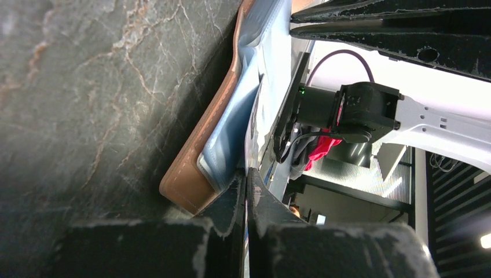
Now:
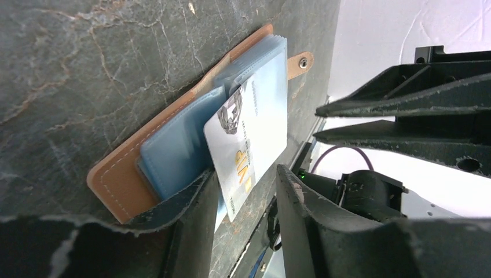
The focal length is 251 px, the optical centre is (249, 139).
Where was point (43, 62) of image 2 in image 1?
[100, 114]
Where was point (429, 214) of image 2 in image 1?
[422, 117]
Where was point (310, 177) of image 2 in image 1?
[310, 92]
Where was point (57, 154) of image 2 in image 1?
[128, 181]
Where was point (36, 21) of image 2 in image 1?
[84, 78]
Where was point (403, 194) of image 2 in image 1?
[399, 101]
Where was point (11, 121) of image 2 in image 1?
[93, 177]
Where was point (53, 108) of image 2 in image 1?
[117, 148]
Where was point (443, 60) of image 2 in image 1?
out of view
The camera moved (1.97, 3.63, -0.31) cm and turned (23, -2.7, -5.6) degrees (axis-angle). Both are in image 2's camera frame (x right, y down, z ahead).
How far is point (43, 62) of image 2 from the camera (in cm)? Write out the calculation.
Match in image 1: (100, 114)
Lens distortion: small
Corrected for the turn = (100, 114) rotated by (-23, 2.7, 5.6) degrees = (110, 202)
Disparity in y = 202 - 62 = 140 px
Pixels from centre = 202 - 139 = 63 px
Depth = (focal length * move down - pixels from centre * move ahead) / disparity = (251 * 3.63 - 63 * (-0.31)) / 140 = (911.13 - (-19.53)) / 140 = 930.66 / 140 = 6.6 cm
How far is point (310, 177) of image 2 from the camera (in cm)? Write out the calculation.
Match in image 1: (310, 92)
Lens distortion: small
Corrected for the turn = (310, 92) rotated by (-23, 2.7, 5.6) degrees = (323, 201)
Disparity in y = 201 - 177 = 24 px
Pixels from centre = 201 - 139 = 62 px
Depth = (focal length * move down - pixels from centre * move ahead) / disparity = (251 * 3.63 - 62 * (-0.31)) / 24 = (911.13 - (-19.22)) / 24 = 930.35 / 24 = 38.8 cm
